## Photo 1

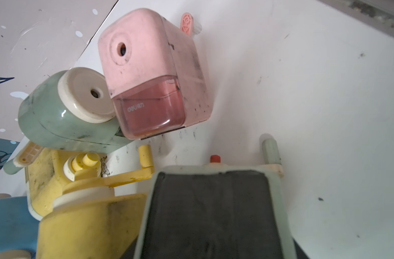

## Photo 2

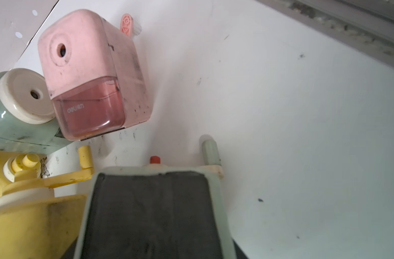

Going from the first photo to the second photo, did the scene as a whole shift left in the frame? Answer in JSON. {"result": "yes"}
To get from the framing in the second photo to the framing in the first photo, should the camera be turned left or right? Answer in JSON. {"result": "left"}
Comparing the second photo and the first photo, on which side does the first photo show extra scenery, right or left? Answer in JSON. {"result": "left"}
